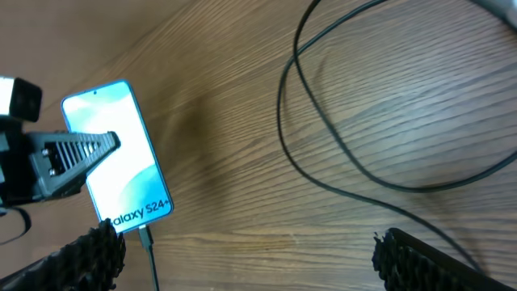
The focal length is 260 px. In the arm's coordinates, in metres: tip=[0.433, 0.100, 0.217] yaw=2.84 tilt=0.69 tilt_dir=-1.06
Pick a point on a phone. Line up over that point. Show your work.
Phone: pixel (128, 189)
Where the gripper would land: (362, 181)
Error right in the image ≈ -0.212 m
Error up in the image ≈ -0.009 m
Image right, in the arm's axes = (cos(yaw), sin(yaw)) = (cos(2.84), sin(2.84)) = (-0.955, 0.297)
Image up, in the arm's axes = (-sin(yaw), cos(yaw)) = (-0.297, -0.955)
Move = error right × image right + error up × image up = -0.212 × (-0.955, 0.297) + (-0.009) × (-0.297, -0.955) = (0.205, -0.054) m
Goal = tip + move = (0.433, 0.100) + (0.205, -0.054) = (0.638, 0.046) m
Length of the move = √(0.205² + (-0.054)²) = 0.212 m
Lined up before the move (within 0.02 m)? 0.212 ≥ 0.02, so no
